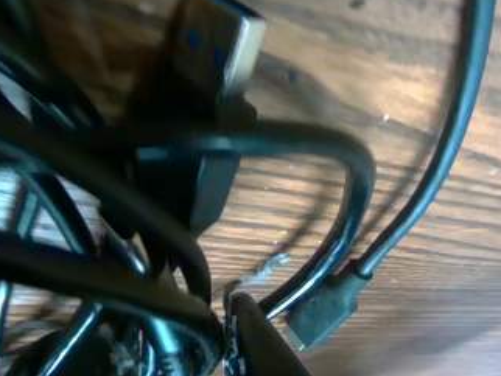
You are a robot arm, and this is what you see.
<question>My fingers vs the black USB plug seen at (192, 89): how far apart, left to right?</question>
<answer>It comes to 0.1 centimetres right.</answer>
